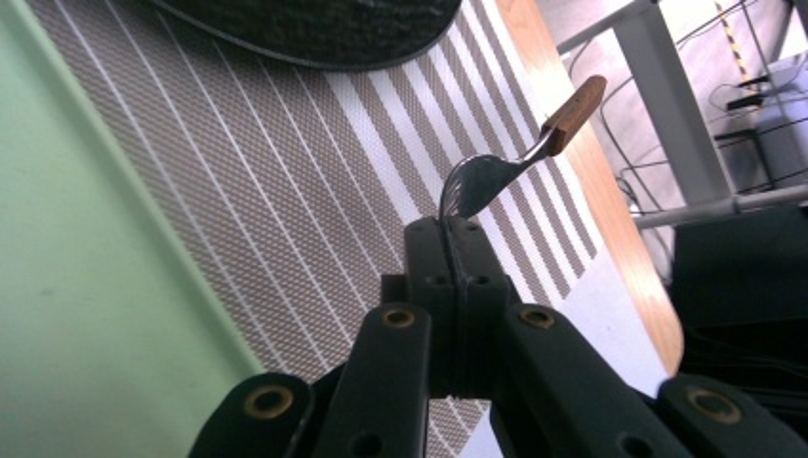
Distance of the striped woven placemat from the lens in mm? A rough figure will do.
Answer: About 154 millimetres.
